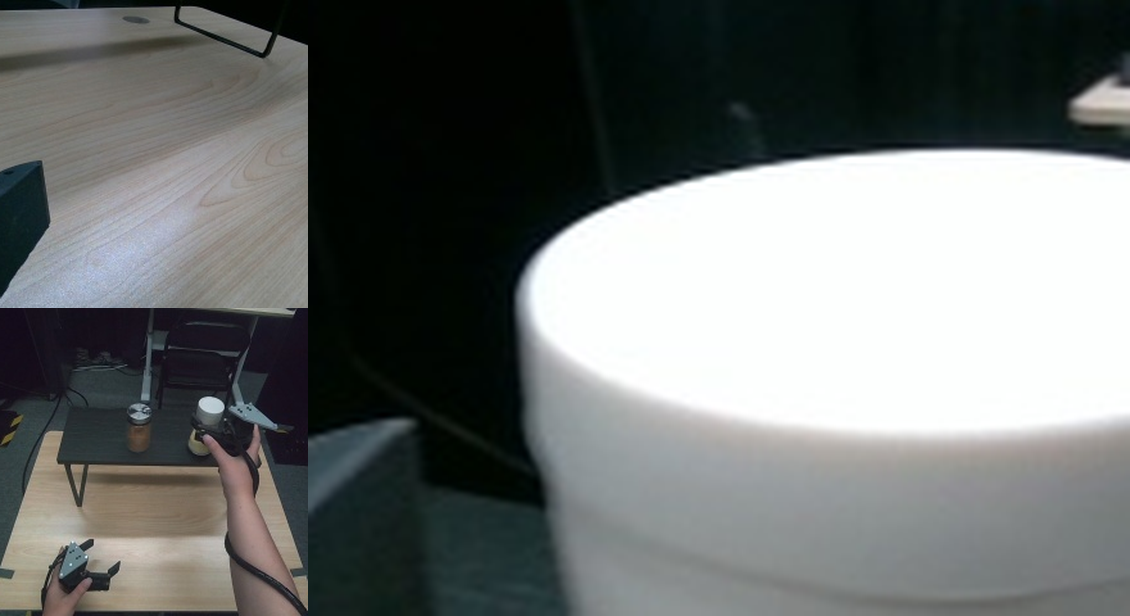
### Depth-wise, which is further back, pixel column 936, row 122 or pixel column 362, row 334?
pixel column 936, row 122

### From where the camera is, is pixel column 982, row 65 the more distant one compared to pixel column 548, row 136?
Yes.

### In three-dimensional space, how far apart are pixel column 936, row 122 and pixel column 548, row 136 (feet)? Just the number.
3.8

### Determine whether pixel column 309, row 369 is positioned at a distance of less than 2.5 feet from the camera.
No.

